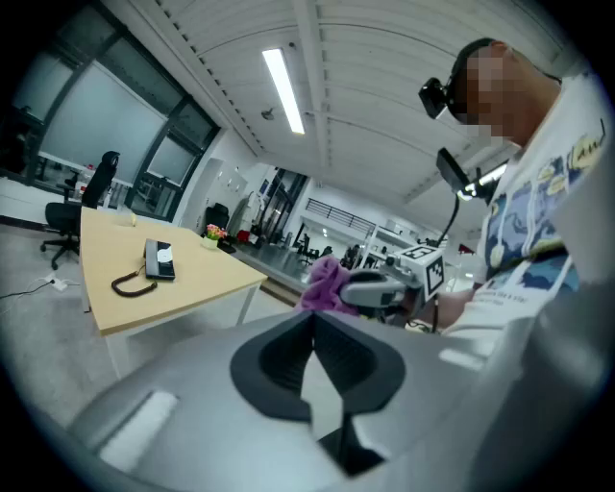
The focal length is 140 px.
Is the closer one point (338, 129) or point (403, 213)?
point (338, 129)

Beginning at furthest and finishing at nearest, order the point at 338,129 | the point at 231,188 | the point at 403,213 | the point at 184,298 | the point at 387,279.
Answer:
the point at 403,213 → the point at 231,188 → the point at 338,129 → the point at 184,298 → the point at 387,279

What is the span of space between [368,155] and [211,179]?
2.70 m

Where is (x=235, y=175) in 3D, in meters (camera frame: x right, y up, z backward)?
(-1.439, 1.317, -2.531)

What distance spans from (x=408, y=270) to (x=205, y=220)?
2853mm

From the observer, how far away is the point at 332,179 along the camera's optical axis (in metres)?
3.11

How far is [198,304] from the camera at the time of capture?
42.7 cm

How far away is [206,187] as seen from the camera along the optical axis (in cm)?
208.2

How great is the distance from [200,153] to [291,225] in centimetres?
337.8

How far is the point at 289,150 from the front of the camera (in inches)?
116.59

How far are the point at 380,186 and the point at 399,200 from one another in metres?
0.53

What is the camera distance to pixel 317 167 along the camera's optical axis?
3158 mm

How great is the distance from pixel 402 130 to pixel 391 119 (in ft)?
0.66

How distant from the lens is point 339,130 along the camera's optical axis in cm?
186.7

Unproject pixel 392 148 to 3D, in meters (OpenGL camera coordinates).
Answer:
(1.237, 1.392, -1.755)

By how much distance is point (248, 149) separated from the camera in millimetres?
3005

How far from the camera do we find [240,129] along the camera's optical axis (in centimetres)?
241.1

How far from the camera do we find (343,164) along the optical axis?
8.945 ft

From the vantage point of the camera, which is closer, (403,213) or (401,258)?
(401,258)

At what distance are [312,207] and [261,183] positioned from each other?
6.036 ft

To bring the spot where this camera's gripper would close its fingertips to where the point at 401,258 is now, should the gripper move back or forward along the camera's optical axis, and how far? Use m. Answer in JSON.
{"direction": "forward", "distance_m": 0.131}

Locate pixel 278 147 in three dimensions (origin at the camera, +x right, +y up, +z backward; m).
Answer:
(-0.722, 2.218, -3.003)

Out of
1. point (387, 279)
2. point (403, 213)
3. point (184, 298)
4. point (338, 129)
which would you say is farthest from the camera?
point (403, 213)

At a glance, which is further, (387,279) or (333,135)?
(333,135)

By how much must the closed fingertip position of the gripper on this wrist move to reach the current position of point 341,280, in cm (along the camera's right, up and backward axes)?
(3.8, 0.0, -8.7)

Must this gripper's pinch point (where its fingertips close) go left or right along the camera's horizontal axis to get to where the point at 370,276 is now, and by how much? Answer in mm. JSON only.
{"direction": "right", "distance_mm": 98}

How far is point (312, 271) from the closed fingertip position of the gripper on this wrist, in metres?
0.09
